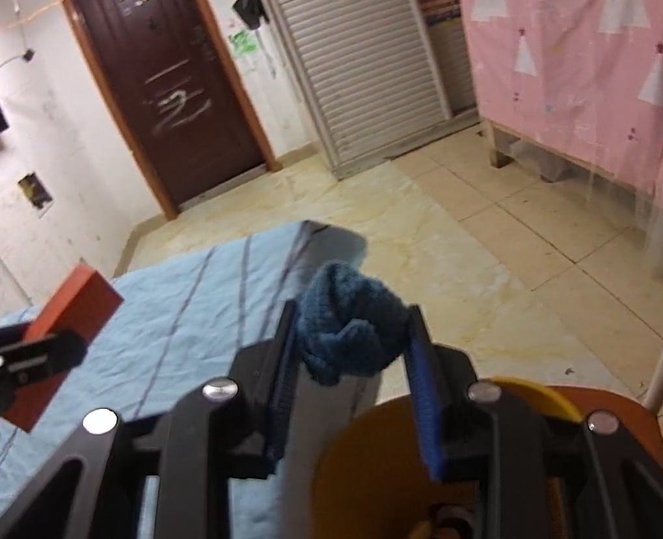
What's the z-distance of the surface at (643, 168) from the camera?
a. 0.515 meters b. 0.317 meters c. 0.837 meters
c
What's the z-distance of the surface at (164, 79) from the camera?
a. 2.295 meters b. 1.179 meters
a
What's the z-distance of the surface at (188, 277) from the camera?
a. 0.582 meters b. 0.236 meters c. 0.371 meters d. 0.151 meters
c
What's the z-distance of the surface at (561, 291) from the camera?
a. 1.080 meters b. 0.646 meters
a
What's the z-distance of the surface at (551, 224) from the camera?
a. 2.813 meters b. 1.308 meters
b
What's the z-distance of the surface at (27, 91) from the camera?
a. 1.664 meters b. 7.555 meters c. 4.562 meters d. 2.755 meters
a
